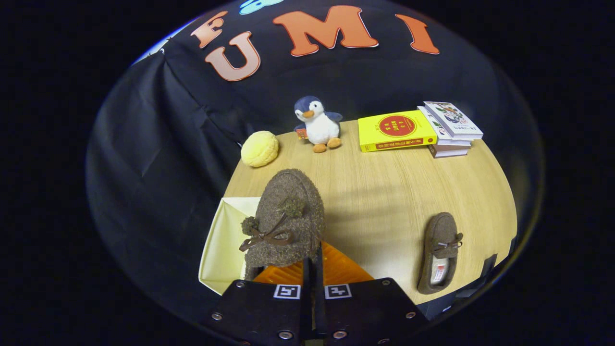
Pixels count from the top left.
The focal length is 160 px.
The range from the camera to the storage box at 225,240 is thirty-three centimetres.
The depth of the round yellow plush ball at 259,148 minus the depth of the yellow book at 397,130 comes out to twelve centimetres.
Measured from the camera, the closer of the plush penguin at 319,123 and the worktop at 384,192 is the worktop.
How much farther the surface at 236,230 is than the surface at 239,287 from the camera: thirty-two centimetres.
